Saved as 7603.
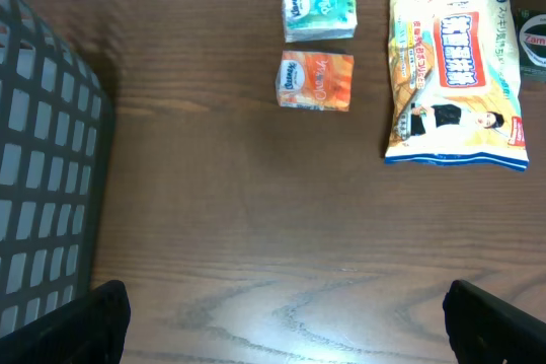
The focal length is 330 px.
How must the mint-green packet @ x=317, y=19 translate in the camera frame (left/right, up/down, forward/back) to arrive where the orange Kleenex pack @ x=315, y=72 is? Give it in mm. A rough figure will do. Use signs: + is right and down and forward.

-3, 55, -4

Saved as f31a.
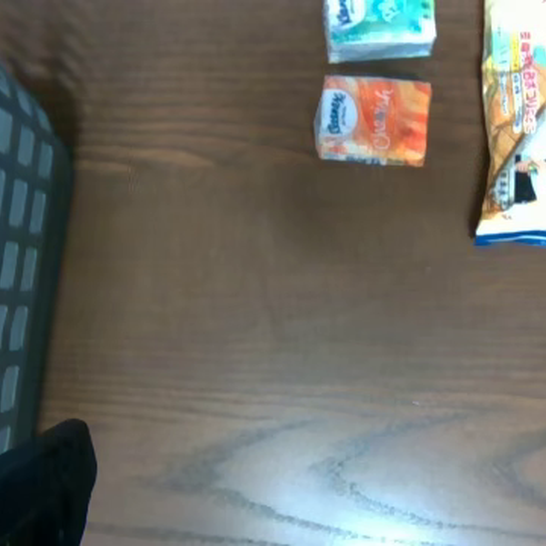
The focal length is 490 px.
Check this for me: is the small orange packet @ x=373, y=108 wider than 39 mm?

Yes

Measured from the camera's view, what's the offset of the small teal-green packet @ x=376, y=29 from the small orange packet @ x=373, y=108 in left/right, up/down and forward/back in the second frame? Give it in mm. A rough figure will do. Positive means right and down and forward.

3, -55, 5

